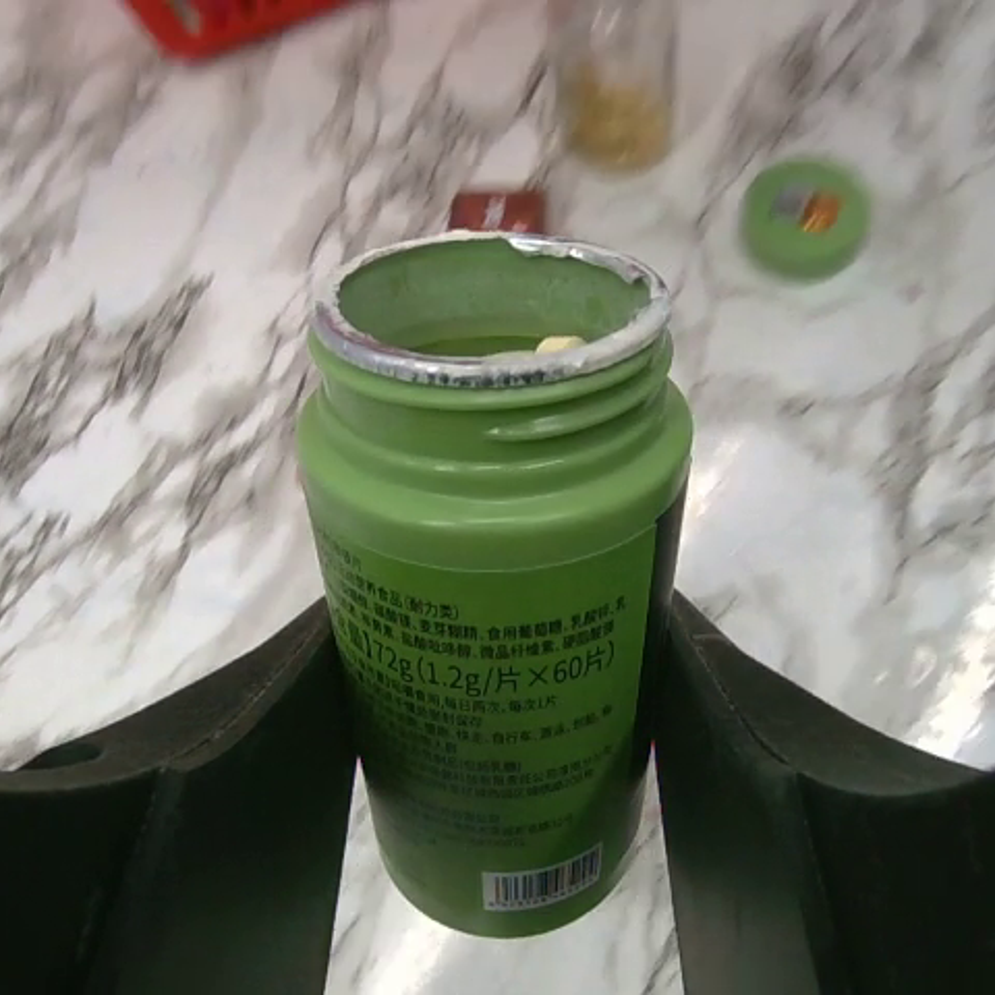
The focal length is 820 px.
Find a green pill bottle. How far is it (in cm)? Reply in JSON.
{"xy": [494, 486], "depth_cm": 8.5}
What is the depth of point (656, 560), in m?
0.100
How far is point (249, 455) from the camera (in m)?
0.333
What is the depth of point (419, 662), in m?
0.098
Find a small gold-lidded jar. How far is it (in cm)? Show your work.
Position in the image: (633, 88)
Edges: (558, 86), (674, 86)
Size in pixels = 674 − 558 = 116 px
Actual size ≈ 4.9 cm
Distance = focal length × actual size / size in pixels = 820 × 4.9 / 116 = 34.6 cm
